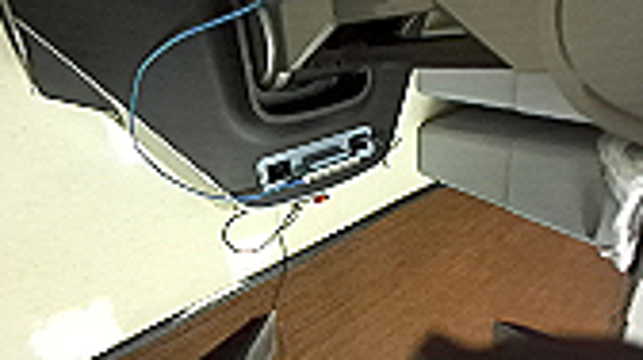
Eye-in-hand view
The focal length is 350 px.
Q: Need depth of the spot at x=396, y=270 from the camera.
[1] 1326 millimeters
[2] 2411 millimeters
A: [1] 1326 millimeters
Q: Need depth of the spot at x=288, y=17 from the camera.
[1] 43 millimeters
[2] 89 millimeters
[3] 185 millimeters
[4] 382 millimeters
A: [4] 382 millimeters
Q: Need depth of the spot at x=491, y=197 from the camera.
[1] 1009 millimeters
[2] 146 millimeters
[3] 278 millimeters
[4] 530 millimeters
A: [1] 1009 millimeters
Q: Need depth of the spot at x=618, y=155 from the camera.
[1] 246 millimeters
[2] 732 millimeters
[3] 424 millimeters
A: [2] 732 millimeters
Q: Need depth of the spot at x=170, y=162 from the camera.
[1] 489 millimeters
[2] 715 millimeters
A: [1] 489 millimeters
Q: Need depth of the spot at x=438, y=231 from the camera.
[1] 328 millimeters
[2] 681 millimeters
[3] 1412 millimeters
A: [3] 1412 millimeters
